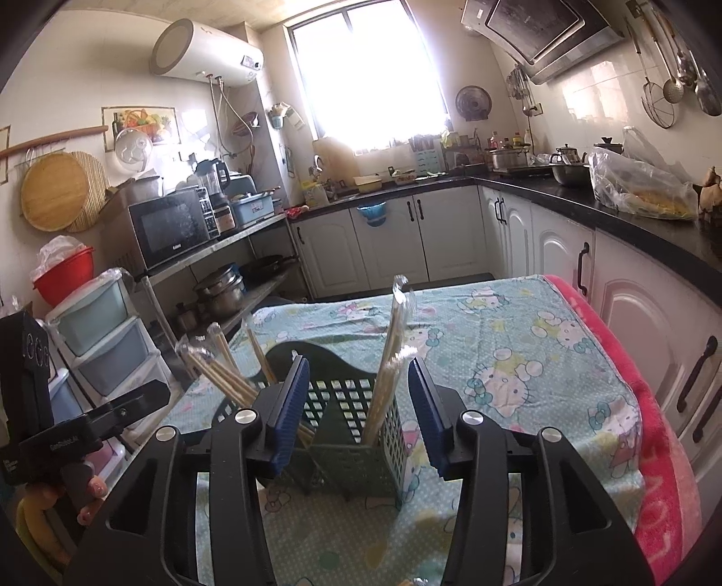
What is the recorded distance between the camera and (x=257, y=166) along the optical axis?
1898mm

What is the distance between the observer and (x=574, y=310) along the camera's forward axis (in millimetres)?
398

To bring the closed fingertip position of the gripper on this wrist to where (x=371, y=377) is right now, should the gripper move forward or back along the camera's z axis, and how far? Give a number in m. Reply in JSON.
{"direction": "forward", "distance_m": 0.114}

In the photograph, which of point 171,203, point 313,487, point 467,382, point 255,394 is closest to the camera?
point 255,394

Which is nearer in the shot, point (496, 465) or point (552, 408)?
point (496, 465)

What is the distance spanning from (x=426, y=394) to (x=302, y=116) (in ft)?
8.242

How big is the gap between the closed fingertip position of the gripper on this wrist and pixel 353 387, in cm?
13.4

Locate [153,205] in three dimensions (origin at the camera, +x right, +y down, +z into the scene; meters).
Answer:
(-0.798, -0.355, 0.817)

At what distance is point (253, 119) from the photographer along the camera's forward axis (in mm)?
1688

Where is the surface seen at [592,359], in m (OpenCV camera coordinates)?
(0.337, 0.091, 0.286)

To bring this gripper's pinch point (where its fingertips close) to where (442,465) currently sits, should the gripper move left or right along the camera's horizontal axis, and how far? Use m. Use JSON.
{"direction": "right", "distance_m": 0.022}

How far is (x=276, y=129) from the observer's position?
1.907m

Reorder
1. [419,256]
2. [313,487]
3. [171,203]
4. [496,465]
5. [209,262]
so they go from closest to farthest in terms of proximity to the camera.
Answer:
[496,465] → [313,487] → [171,203] → [209,262] → [419,256]

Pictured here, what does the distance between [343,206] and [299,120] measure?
3.436ft

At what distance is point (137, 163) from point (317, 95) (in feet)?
5.509

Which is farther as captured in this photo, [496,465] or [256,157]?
[256,157]

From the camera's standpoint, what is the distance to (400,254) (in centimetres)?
177.4

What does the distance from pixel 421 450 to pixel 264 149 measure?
2216mm

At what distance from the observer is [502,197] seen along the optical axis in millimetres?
1071

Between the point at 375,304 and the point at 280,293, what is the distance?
1.332 m

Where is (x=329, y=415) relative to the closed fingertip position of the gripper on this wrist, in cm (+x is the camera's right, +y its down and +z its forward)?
(-2.8, 7.3, 10.9)

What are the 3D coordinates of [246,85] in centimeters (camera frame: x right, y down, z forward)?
(-91.0, -170.6, 161.8)

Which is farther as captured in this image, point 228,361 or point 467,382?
point 467,382

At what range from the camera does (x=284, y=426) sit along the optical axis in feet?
0.257

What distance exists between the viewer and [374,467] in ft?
0.647

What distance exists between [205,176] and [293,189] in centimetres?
100.9

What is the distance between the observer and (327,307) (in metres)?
0.694
